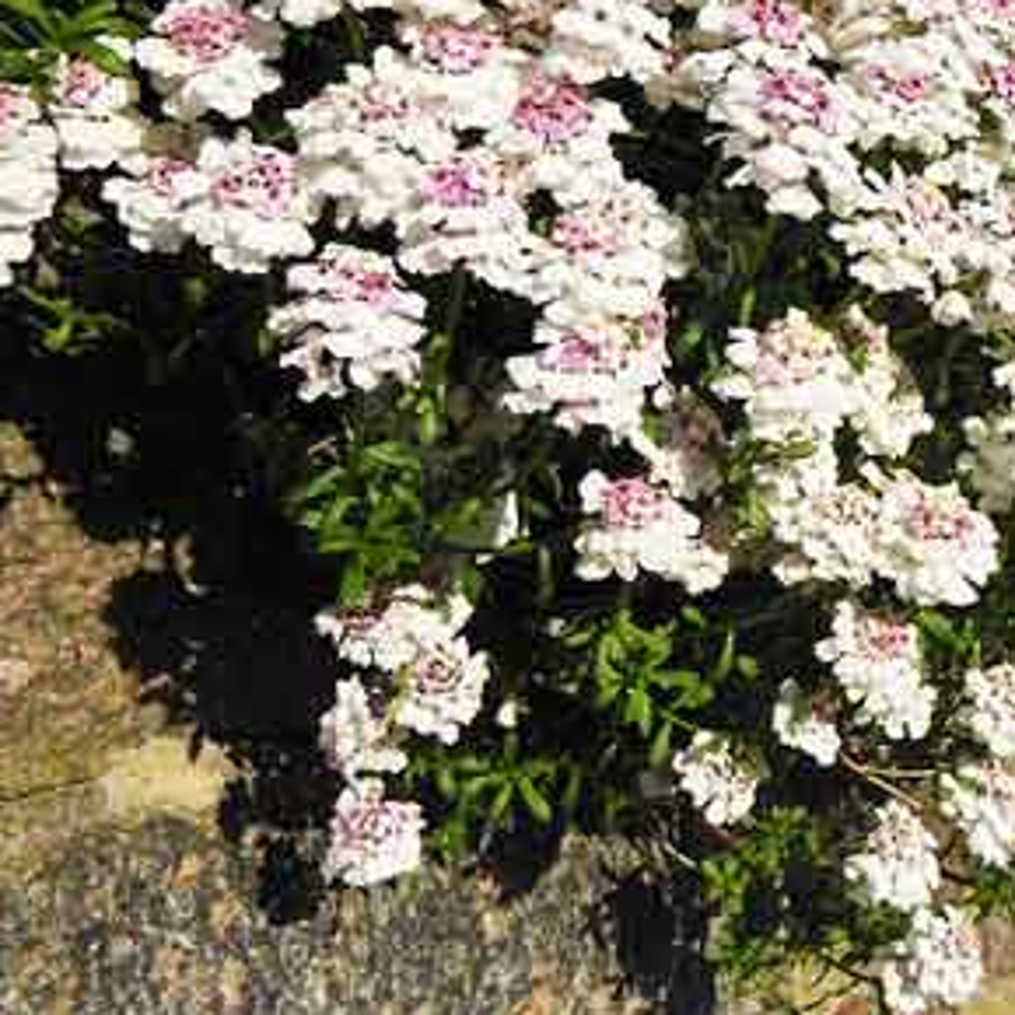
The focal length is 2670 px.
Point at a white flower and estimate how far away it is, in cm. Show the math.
Position in the image: (348, 323)
Opposite edges: (330, 246), (365, 390)
Apparent span = √((365 − 330)² + (390 − 246)²) = 148 px
Actual span ≈ 4.8 cm
Distance = focal length × actual span / apparent span = 2670 × 4.8 / 148 = 86.6 cm
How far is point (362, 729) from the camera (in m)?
0.906
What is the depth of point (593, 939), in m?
1.003
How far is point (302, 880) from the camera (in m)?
0.936
